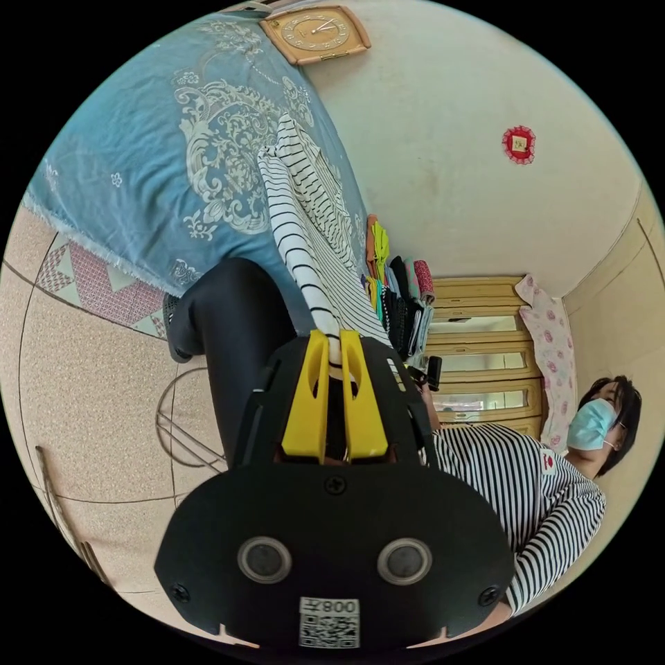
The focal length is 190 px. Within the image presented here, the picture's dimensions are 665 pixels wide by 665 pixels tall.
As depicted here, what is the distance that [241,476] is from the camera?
0.153 feet

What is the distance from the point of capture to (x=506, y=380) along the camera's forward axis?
1.80 meters

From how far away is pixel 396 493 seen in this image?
0.04m

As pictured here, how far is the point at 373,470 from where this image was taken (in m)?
0.05

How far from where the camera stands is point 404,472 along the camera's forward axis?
4.9cm

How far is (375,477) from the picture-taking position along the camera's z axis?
0.160 ft

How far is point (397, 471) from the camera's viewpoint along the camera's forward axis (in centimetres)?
5.0
